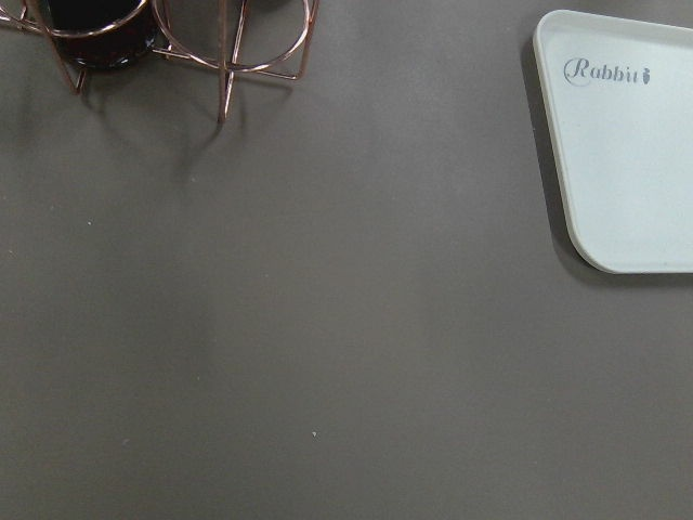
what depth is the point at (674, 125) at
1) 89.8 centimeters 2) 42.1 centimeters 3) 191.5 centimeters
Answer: 2) 42.1 centimeters
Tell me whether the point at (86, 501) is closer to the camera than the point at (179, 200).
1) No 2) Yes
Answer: 2) Yes
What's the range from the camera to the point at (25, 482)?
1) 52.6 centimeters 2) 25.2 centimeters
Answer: 2) 25.2 centimeters
